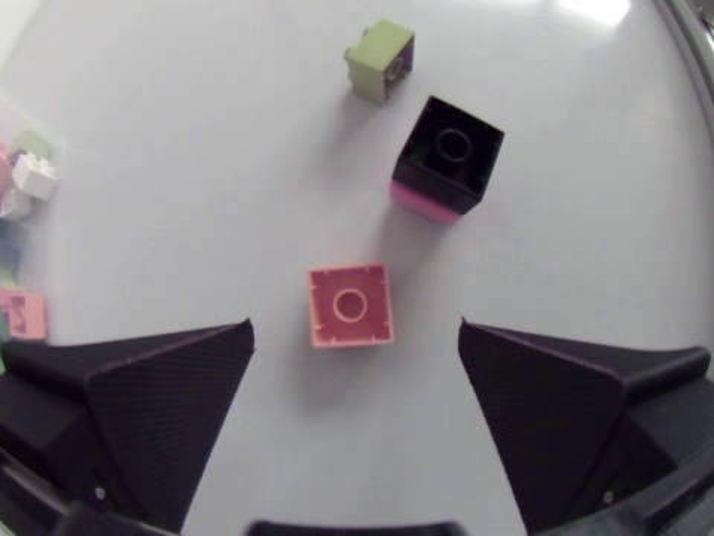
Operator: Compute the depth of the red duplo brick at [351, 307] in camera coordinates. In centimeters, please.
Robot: 13.4
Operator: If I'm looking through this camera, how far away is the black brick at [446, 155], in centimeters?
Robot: 10.8
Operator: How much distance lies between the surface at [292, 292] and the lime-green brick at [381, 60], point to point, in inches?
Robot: 4.5
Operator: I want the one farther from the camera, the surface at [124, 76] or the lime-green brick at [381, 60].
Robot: surface at [124, 76]
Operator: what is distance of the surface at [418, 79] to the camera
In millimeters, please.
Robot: 158
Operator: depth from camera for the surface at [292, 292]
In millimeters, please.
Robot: 155
